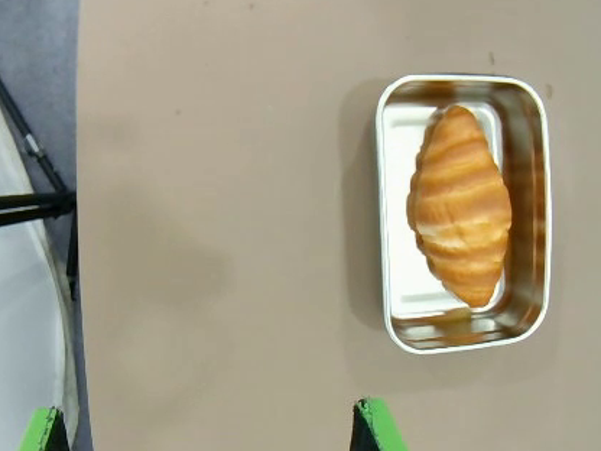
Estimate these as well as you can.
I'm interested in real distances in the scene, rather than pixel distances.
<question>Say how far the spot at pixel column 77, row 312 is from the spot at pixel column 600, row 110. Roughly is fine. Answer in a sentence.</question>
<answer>My estimate is 112 centimeters.</answer>
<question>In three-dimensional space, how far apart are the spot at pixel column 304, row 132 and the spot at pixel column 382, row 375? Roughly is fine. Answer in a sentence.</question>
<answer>My estimate is 20 centimeters.</answer>
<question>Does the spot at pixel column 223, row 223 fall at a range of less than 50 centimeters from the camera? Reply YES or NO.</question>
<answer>YES</answer>
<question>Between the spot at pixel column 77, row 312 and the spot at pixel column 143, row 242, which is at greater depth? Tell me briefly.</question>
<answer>the spot at pixel column 77, row 312</answer>
